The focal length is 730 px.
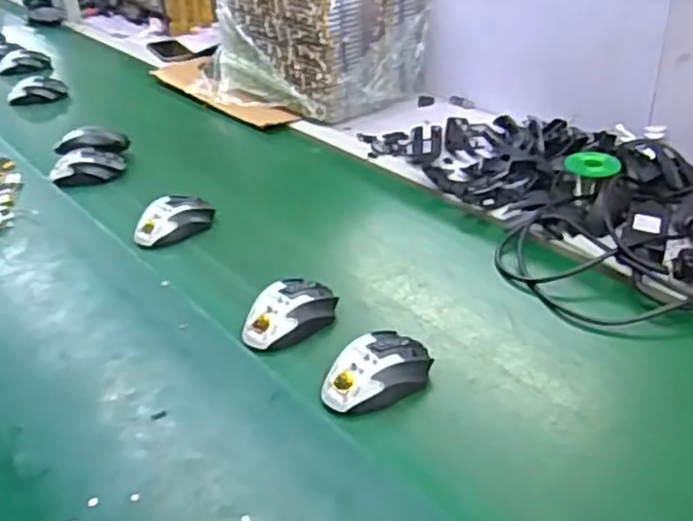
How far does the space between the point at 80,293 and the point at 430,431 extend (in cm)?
45.9

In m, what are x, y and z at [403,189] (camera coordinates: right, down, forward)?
(0.087, -0.110, 1.114)

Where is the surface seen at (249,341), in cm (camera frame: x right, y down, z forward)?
(-10.1, 8.5, 76.1)

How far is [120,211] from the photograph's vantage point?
1.035 metres

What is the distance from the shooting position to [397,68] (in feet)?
4.174

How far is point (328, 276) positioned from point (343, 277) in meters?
0.018

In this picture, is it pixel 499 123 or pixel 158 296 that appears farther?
pixel 499 123

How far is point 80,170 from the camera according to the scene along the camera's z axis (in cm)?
110.7

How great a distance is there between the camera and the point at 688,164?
39.03 inches

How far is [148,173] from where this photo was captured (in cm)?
115.5

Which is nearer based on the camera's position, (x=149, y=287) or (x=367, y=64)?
(x=149, y=287)

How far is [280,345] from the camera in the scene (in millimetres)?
758

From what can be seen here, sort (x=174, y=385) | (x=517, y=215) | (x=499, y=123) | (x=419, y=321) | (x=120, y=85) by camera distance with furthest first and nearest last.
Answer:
(x=120, y=85), (x=499, y=123), (x=517, y=215), (x=419, y=321), (x=174, y=385)

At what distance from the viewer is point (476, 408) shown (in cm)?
68.8

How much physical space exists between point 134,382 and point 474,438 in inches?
13.25

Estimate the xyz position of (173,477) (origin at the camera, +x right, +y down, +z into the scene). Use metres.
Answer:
(-0.148, 0.185, 0.620)

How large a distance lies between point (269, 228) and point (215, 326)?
26.1 centimetres

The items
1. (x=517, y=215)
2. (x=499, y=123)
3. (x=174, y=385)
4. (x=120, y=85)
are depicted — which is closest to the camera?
(x=174, y=385)

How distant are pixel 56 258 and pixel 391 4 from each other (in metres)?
0.681

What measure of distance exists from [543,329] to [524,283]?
0.292 ft

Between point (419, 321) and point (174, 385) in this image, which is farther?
point (419, 321)

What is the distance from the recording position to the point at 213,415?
68.1 centimetres

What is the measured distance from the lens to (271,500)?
0.594 meters
